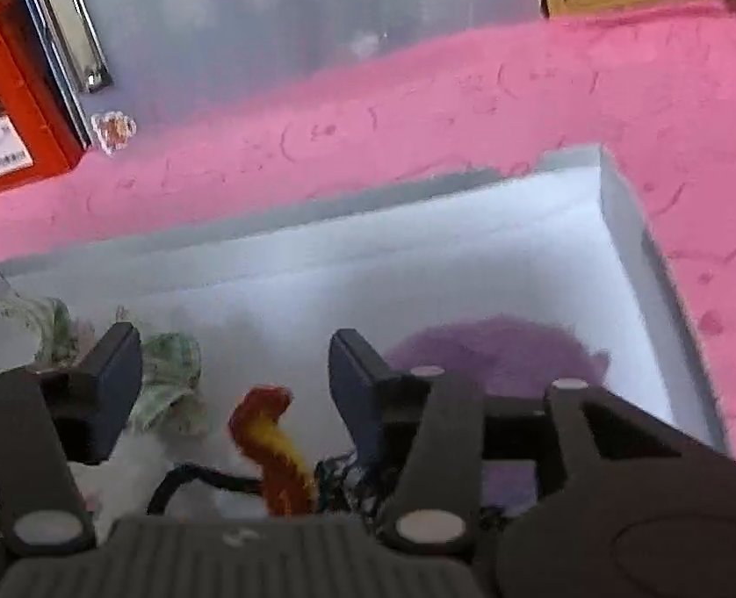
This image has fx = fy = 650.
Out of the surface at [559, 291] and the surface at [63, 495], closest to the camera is the surface at [63, 495].
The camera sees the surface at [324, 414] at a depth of 9.0 in.
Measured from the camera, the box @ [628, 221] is 8.9 in away.
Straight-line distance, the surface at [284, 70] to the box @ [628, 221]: 10.9 in.
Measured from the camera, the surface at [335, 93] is 15.9 in away.
